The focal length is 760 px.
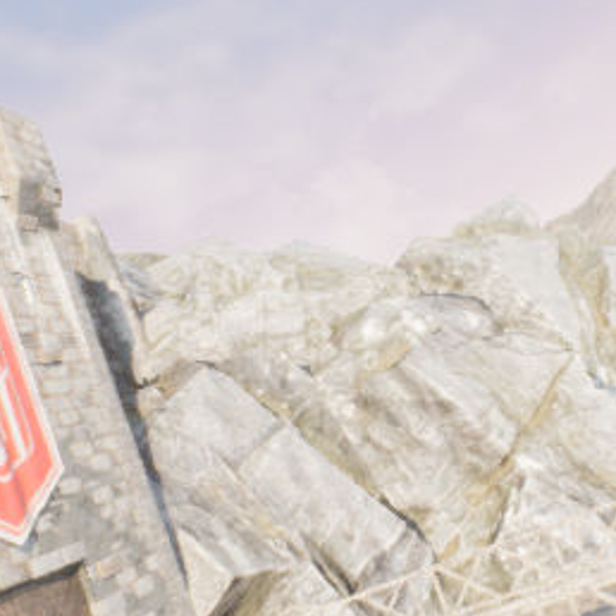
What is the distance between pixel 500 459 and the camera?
26.1 meters

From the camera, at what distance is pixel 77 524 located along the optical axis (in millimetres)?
17420

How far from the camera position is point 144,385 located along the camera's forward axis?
26.7 m

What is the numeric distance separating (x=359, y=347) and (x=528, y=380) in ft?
21.8

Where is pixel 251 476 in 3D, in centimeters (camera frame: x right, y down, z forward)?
(-151, 526, 2429)

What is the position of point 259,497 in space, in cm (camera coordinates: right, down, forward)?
(-127, 584, 2389)

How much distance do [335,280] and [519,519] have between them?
13674 mm

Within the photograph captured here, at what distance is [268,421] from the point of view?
2602 cm

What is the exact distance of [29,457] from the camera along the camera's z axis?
55.3ft

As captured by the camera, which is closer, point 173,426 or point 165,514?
point 165,514

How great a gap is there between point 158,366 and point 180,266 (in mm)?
6943

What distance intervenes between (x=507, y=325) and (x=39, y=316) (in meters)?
18.2

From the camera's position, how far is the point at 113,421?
1991 centimetres

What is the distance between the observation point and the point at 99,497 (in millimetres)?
18347

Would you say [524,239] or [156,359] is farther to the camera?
[524,239]

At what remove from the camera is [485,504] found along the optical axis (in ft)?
84.4

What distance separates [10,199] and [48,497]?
23.9 ft

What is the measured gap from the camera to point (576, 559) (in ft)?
78.3

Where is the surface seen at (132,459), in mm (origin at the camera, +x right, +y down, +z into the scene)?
(-4061, 3779, 19912)

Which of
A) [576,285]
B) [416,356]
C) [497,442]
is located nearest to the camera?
[497,442]

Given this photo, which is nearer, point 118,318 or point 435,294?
point 118,318

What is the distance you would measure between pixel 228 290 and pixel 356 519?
10769 millimetres

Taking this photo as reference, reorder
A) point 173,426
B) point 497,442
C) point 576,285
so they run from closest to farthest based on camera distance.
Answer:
point 173,426
point 497,442
point 576,285
